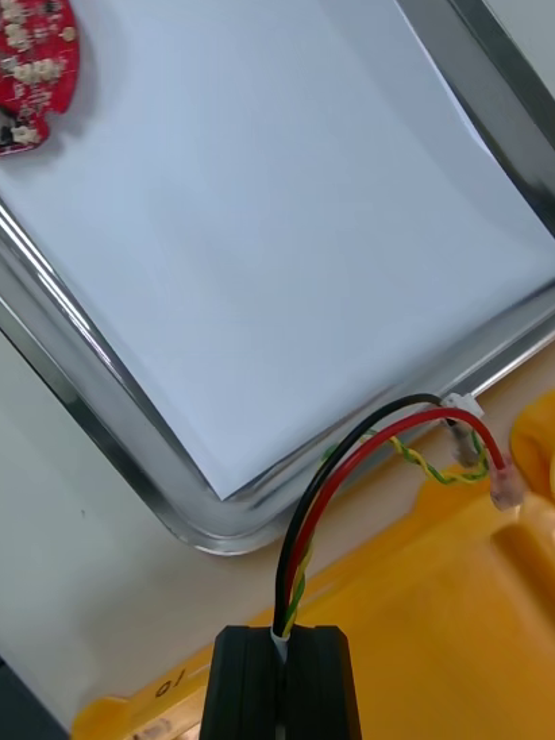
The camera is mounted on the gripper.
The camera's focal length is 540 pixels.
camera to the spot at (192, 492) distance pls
275 mm.
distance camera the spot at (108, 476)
295 mm.
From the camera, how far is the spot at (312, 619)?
225 mm.
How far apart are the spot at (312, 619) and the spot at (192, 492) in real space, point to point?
89 mm.
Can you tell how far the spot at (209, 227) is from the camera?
270 mm.
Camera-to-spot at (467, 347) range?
262 mm.
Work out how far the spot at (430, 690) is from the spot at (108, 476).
219 mm.
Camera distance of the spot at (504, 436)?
276 mm.
